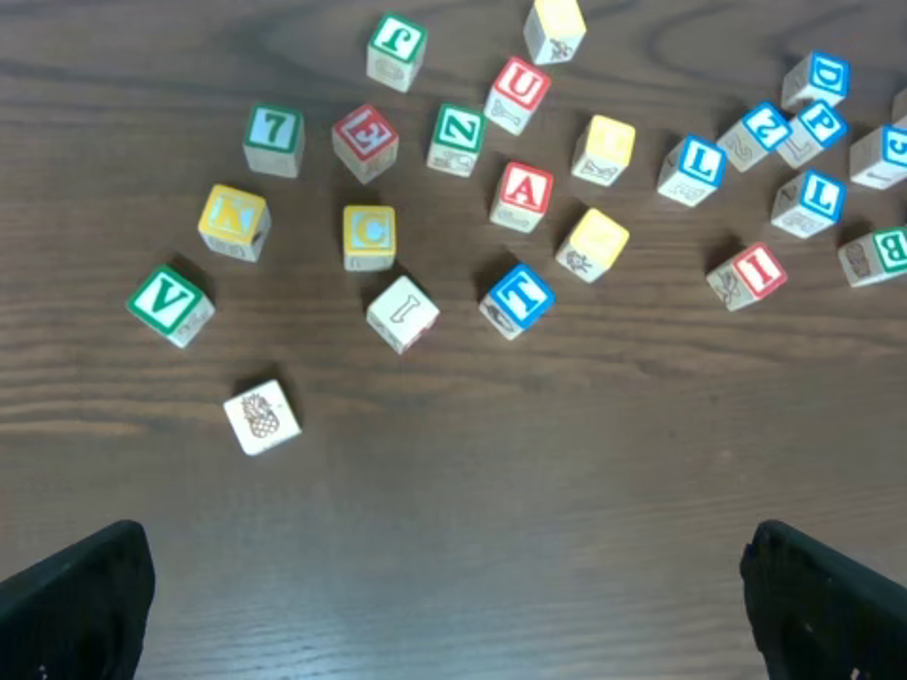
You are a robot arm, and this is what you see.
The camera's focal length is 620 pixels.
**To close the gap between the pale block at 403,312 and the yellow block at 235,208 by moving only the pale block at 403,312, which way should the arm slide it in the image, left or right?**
Left.

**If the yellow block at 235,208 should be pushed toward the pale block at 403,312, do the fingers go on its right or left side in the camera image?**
Left.

